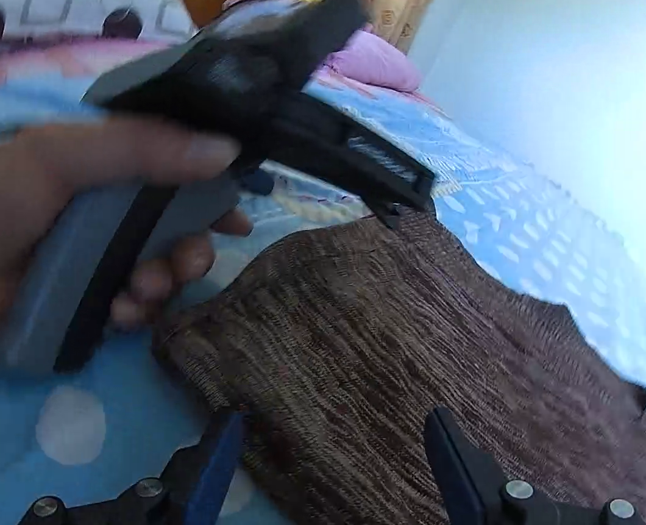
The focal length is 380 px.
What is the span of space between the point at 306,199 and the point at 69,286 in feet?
0.620

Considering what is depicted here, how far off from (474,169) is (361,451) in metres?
0.558

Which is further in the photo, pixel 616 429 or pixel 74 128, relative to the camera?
pixel 616 429

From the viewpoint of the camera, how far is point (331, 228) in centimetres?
23.0

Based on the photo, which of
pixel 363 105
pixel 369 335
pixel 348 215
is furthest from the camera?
pixel 363 105

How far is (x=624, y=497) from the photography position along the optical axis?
137 mm

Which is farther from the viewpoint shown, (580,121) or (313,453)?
(580,121)

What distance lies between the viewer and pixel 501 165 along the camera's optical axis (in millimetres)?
737

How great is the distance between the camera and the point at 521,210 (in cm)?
51.8

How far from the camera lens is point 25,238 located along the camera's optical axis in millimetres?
86

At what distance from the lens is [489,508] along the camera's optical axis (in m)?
0.060

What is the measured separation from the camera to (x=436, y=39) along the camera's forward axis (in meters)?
1.902

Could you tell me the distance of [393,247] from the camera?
247 mm

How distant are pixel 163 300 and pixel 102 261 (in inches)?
1.30

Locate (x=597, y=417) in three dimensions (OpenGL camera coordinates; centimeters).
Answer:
(18.7, -9.8, -18.7)

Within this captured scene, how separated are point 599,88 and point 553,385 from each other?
84.93 inches

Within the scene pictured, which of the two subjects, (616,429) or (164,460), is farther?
(616,429)

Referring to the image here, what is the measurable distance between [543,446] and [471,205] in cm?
31.3

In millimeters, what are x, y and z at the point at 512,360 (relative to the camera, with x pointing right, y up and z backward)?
(117, -57, -204)

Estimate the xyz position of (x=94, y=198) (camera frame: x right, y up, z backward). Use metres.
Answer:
(-0.070, 0.022, -0.099)

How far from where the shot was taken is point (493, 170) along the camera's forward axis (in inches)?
25.06

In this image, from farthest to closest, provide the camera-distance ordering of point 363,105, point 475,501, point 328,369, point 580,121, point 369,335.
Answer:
point 580,121 > point 363,105 > point 369,335 > point 328,369 > point 475,501

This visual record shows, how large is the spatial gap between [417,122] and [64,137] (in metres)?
0.694
